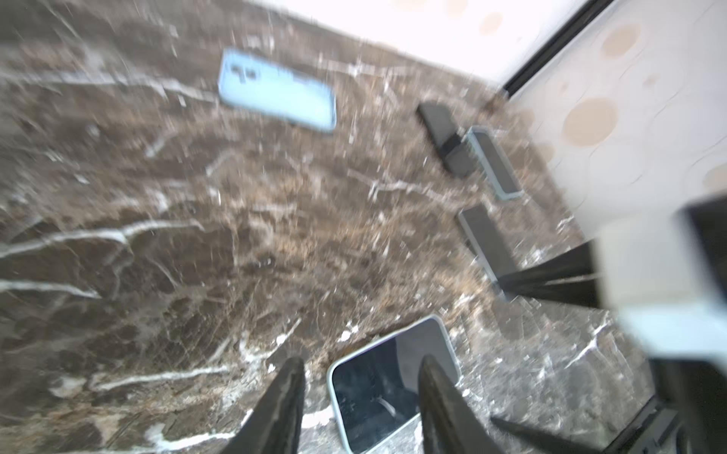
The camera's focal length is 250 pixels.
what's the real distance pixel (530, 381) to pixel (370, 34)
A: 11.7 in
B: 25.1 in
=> B: 25.1 in
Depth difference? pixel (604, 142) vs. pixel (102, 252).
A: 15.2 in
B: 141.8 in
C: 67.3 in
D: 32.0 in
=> A: 15.2 in
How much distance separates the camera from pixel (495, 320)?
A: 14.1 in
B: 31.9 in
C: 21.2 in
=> A: 14.1 in
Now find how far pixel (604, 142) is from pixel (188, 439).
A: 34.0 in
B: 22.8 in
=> A: 34.0 in
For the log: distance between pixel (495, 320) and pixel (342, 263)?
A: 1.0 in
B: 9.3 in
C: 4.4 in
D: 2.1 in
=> B: 9.3 in
